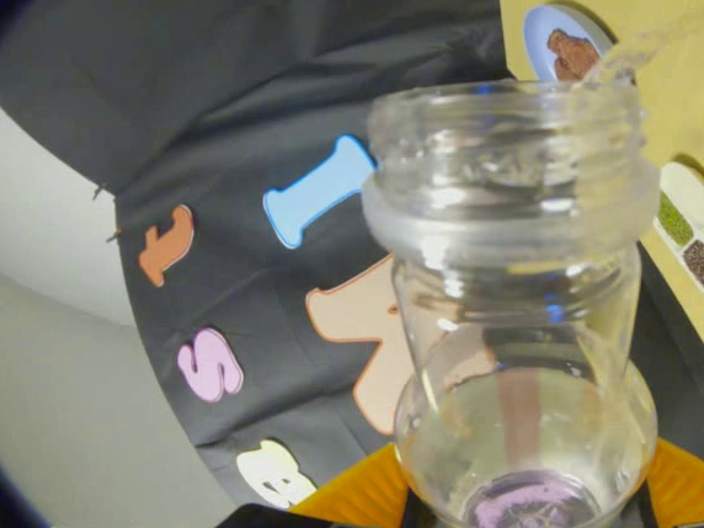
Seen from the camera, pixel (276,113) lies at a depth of 100.4 cm.
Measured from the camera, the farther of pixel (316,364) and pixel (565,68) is pixel (316,364).
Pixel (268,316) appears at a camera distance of 95.0 cm.
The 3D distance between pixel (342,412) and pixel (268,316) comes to 30.0 cm.
